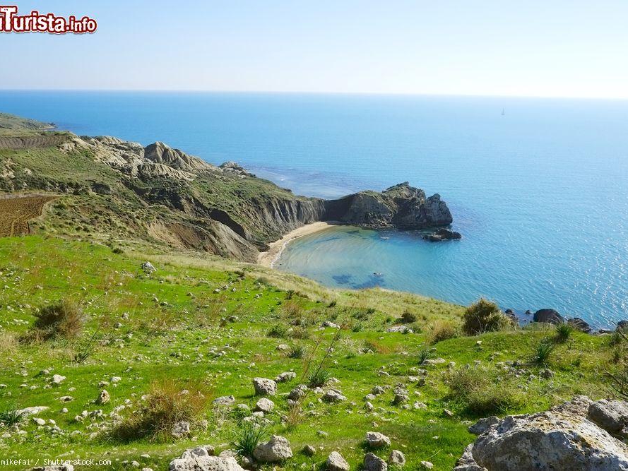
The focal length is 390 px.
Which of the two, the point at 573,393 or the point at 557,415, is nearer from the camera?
the point at 557,415

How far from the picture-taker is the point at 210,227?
70.5 m

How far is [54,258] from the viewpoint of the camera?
27.5m

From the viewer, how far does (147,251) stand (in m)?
41.9

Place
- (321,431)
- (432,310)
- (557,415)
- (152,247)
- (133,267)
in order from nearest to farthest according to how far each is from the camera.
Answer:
1. (557,415)
2. (321,431)
3. (133,267)
4. (432,310)
5. (152,247)

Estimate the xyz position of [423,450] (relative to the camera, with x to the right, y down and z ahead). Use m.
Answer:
(2.26, 4.45, 8.16)

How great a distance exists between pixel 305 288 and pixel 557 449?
3570cm

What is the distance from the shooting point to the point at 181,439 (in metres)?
8.54

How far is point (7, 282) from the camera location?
69.7 ft

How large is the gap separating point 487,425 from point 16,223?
44702 millimetres

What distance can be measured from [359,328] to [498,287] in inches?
2060

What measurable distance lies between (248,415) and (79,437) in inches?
149

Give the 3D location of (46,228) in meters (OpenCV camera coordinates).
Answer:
(-27.05, -0.70, 39.07)

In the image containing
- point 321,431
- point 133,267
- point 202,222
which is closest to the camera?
point 321,431

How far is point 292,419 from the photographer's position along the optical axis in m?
9.72

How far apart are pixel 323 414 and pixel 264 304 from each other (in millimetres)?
17807

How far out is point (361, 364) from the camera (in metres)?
15.7

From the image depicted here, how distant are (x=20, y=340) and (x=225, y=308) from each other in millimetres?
11851

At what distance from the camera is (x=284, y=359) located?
51.7 feet

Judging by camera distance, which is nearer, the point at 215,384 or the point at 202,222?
the point at 215,384

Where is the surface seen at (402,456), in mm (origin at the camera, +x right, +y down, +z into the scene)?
(1727, 4342, 7732)

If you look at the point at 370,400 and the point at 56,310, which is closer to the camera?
the point at 370,400

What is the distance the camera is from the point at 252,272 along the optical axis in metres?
41.4
